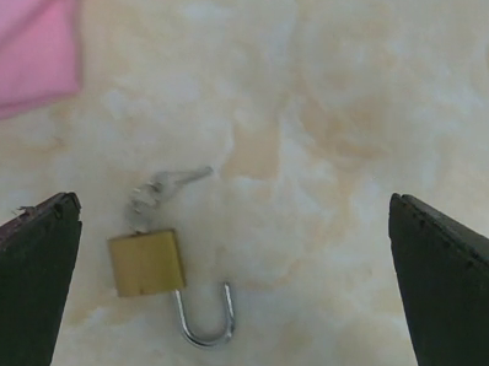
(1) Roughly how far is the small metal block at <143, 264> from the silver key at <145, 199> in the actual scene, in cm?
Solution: about 3.4 cm
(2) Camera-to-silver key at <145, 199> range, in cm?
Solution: about 28.5 cm
